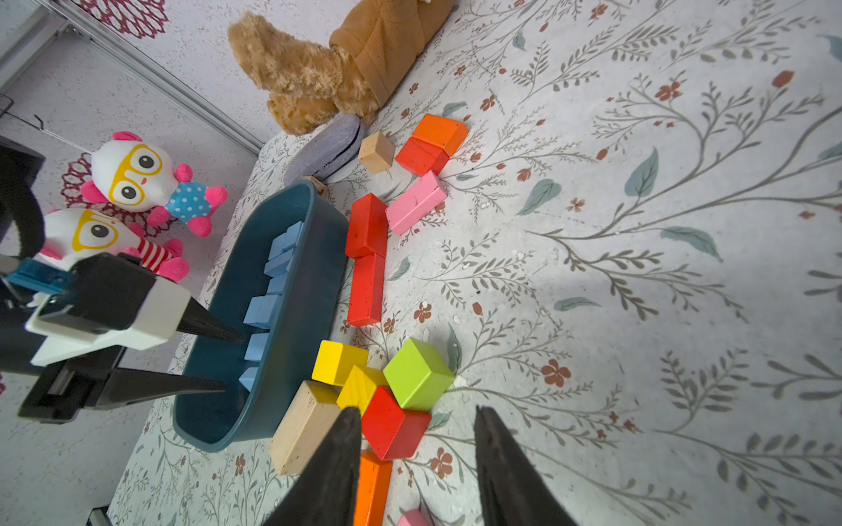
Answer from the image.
* **TCP aim correction toward the red cube seen at (393, 426):** Left by 2cm, down by 8cm.
* **end effector to the red cube seen at (393, 426) axial:** 6cm.
